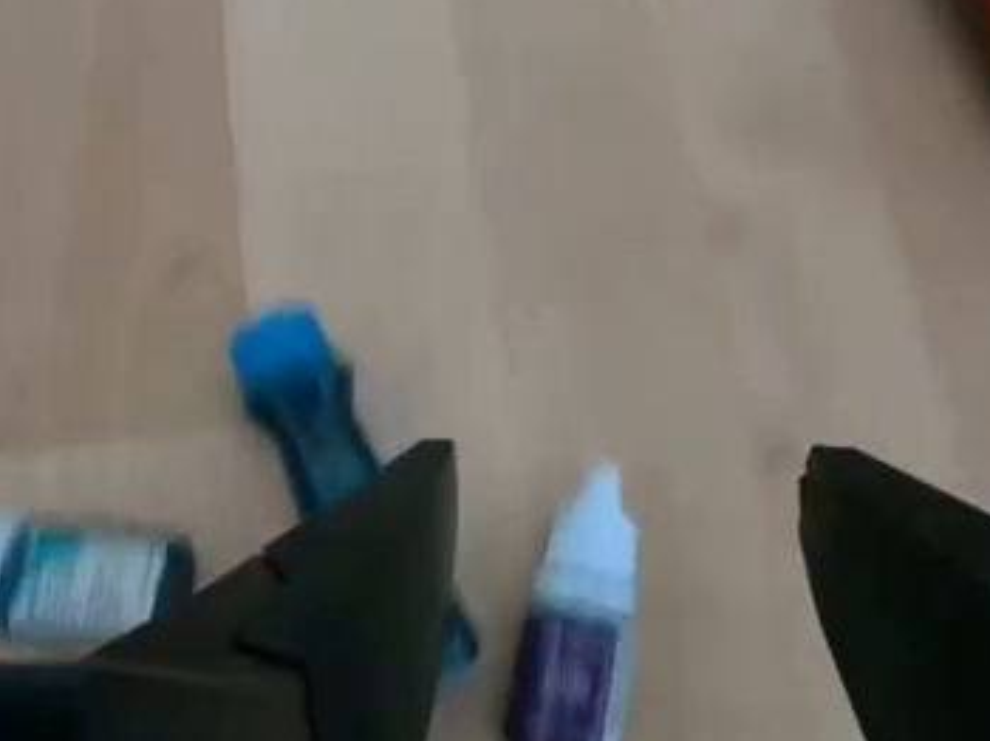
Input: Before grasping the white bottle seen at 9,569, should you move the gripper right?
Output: no
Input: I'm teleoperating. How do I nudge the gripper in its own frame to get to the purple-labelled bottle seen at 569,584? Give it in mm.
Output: Move 5 mm to the left, 33 mm down and 24 mm forward.
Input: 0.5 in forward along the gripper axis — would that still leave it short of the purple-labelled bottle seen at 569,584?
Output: yes
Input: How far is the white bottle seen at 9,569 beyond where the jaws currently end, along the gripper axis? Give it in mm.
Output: 7 mm in the pointing direction.
